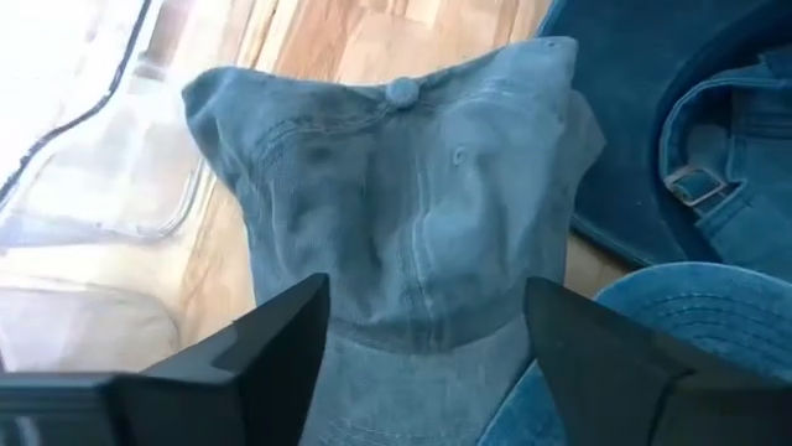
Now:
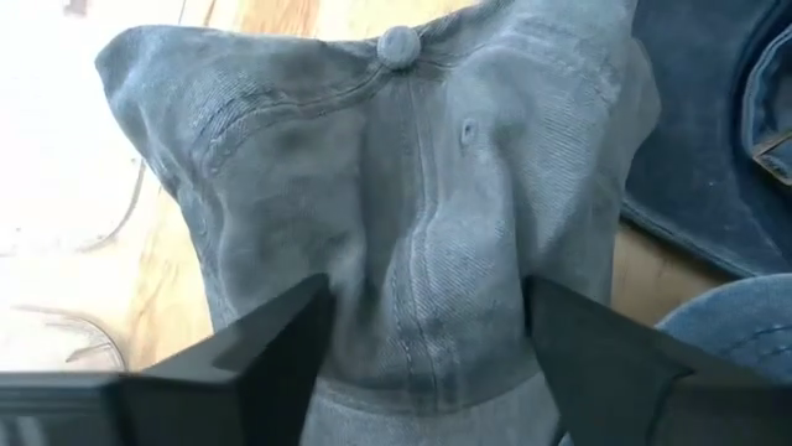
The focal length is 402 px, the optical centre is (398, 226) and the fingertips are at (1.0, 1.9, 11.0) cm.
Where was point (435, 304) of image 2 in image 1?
[431, 270]
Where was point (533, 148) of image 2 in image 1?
[506, 167]
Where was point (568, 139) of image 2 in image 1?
[530, 161]
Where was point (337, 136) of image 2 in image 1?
[352, 155]
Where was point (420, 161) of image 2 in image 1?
[415, 176]
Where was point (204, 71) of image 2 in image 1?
[263, 99]
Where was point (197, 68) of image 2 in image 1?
[258, 97]
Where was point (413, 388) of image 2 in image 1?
[413, 330]
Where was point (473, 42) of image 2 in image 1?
[459, 91]
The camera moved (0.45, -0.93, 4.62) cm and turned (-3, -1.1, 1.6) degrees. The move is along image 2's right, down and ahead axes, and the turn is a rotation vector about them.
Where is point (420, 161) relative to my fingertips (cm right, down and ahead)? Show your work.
Match in image 1: (415, 176)
Lens distortion: small
With the camera's turn undone = (415, 176) rotated by (3, 1.1, -1.6) degrees = (421, 154)
Shift in y = 154 - 161 = -7 px, too small to triangulate
Depth ~ 11.5 cm
Right of the camera = (x - centre x) * depth / focal length = (420 - 398) * 11.5 / 402 = 0.6 cm
Down from the camera = (y - centre y) * depth / focal length = (161 - 226) * 11.5 / 402 = -1.9 cm
Offset = (right, down, depth) - fingertips = (0.6, -1.9, 11.5) - (1.0, 1.9, 11.0) = (-0.4, -3.8, 0.5) cm
Between the fingers? no
